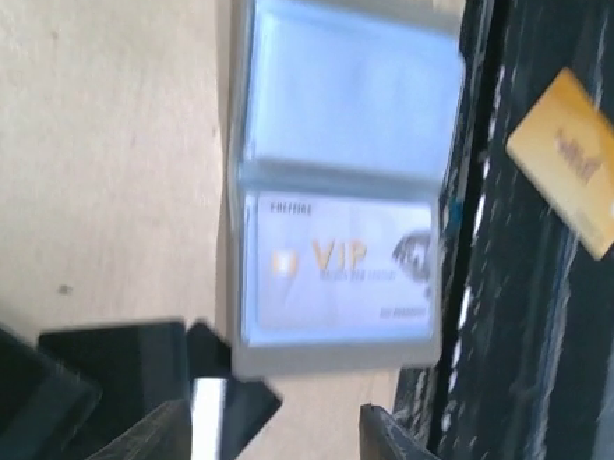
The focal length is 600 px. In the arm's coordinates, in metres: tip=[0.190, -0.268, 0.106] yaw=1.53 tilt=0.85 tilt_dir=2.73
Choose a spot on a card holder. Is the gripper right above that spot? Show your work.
Card holder: at (350, 63)
Going straight down, the gripper lands at: (188, 365)
Error right in the image ≈ 0.064 m
Error up in the image ≈ 0.122 m
Image right, in the arm's axes = (cos(yaw), sin(yaw)) = (cos(1.53), sin(1.53)) = (0.041, 0.999)
Image up, in the arm's axes = (-sin(yaw), cos(yaw)) = (-0.999, 0.041)
Move = error right × image right + error up × image up = 0.064 × (0.041, 0.999) + 0.122 × (-0.999, 0.041) = (-0.119, 0.069) m
Target = tip + move = (0.190, -0.268) + (-0.119, 0.069) = (0.071, -0.199) m
Length of the move = √((-0.119)² + 0.069²) = 0.138 m
Lined up (within 0.02 m)? 0.138 ≥ 0.02, so no
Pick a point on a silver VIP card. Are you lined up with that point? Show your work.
Silver VIP card: at (342, 258)
Going straight down, the gripper lands at: (188, 365)
Error right in the image ≈ 0.069 m
Error up in the image ≈ 0.043 m
Image right, in the arm's axes = (cos(yaw), sin(yaw)) = (cos(1.53), sin(1.53)) = (0.041, 0.999)
Image up, in the arm's axes = (-sin(yaw), cos(yaw)) = (-0.999, 0.041)
Move = error right × image right + error up × image up = 0.069 × (0.041, 0.999) + 0.043 × (-0.999, 0.041) = (-0.040, 0.071) m
Target = tip + move = (0.190, -0.268) + (-0.040, 0.071) = (0.150, -0.197) m
Length of the move = √((-0.040)² + 0.071²) = 0.081 m
Lined up (within 0.02 m)? 0.081 ≥ 0.02, so no
